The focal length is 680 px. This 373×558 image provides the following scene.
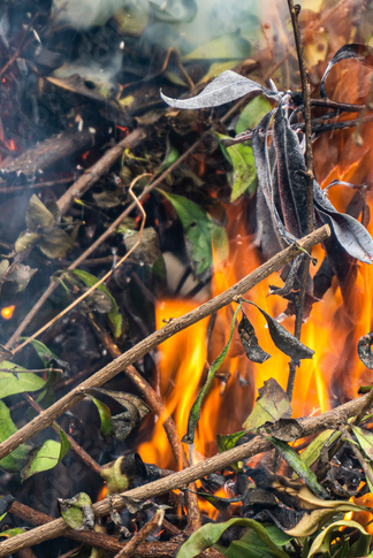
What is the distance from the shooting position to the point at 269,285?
3.50 ft

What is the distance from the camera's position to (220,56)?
1340 mm

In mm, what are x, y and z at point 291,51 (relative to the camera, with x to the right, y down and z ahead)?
(190, -415, 1304)

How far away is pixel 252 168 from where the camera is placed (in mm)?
1185

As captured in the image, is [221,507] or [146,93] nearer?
[221,507]

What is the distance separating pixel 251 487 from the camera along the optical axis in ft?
3.29

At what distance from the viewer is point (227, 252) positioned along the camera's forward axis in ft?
4.19

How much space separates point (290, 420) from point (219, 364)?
150mm

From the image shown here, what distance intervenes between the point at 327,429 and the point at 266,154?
408 mm

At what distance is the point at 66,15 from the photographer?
52.7 inches

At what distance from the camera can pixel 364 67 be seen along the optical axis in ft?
4.03

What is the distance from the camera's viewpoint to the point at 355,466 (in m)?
1.00

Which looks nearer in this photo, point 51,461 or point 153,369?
point 51,461

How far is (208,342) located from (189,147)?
0.37 meters

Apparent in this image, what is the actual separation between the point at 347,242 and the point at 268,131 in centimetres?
22

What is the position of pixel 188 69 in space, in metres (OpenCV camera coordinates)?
(0.00, -0.41, 1.36)

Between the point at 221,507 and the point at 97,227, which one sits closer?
the point at 221,507

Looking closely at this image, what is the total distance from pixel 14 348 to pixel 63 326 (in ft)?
0.38

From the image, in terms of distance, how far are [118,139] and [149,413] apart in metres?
0.56

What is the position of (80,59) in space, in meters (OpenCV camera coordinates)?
(-0.21, -0.42, 1.34)

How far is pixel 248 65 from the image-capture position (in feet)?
4.35
